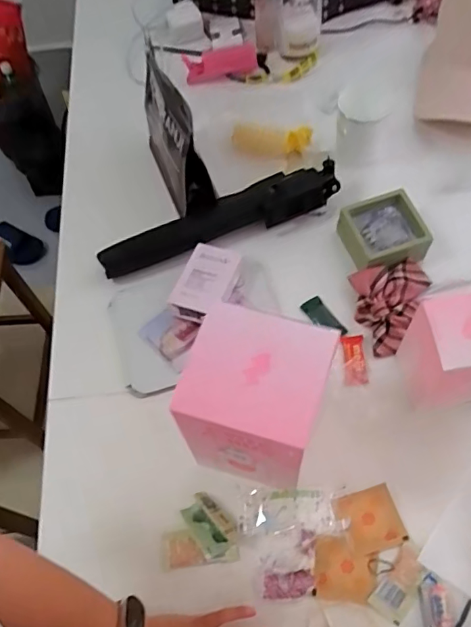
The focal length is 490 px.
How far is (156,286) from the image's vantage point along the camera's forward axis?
668 millimetres

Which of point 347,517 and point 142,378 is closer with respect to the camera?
point 347,517

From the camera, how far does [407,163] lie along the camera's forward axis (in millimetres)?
753

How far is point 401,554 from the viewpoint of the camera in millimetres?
466

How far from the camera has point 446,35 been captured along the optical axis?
31.75 inches

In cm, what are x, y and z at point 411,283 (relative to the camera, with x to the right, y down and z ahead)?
(22.6, -3.0, 64.2)

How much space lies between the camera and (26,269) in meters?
1.787

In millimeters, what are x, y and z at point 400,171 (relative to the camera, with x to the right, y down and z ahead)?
(235, -186, 747)

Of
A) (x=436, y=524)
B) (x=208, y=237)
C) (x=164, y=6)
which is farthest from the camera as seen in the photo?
(x=164, y=6)

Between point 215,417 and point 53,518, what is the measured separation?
286 millimetres

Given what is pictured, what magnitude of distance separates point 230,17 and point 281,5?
121mm

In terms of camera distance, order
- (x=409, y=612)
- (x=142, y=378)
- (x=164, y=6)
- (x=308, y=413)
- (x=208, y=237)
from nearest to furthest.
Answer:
(x=308, y=413) → (x=409, y=612) → (x=142, y=378) → (x=208, y=237) → (x=164, y=6)

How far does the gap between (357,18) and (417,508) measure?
838 mm

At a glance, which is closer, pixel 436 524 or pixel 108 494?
pixel 436 524

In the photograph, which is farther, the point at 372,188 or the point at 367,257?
the point at 372,188

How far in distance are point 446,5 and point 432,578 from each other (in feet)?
2.634

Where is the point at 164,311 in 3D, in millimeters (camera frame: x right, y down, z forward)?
(-88, 6, 643)

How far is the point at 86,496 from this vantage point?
1.831 ft

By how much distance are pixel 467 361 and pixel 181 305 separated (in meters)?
0.336

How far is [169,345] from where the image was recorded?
2.045ft

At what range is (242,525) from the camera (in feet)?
1.590

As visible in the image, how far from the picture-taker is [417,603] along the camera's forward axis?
43.8 centimetres

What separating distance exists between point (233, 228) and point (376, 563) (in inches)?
18.30
